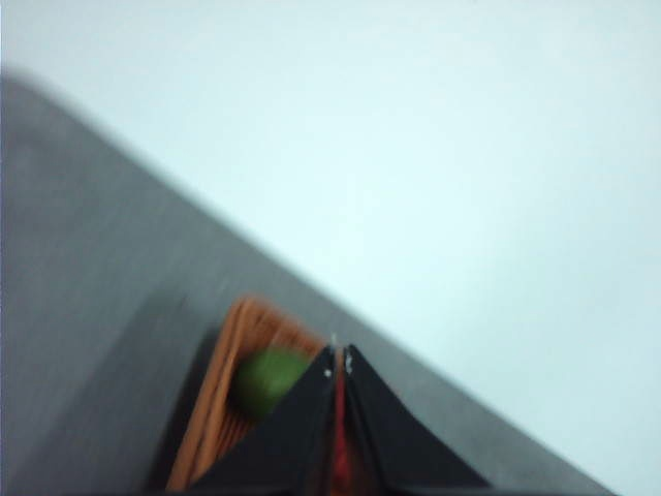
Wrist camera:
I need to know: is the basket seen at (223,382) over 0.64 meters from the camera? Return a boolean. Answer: False
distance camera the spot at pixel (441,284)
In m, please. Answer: 0.780 meters
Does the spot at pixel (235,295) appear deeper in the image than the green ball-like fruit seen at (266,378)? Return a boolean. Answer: True
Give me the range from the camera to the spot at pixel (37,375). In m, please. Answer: 0.280 meters
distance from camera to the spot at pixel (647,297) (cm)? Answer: 78.9 centimeters
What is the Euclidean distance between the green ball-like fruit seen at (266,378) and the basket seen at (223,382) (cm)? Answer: 7.2 centimeters
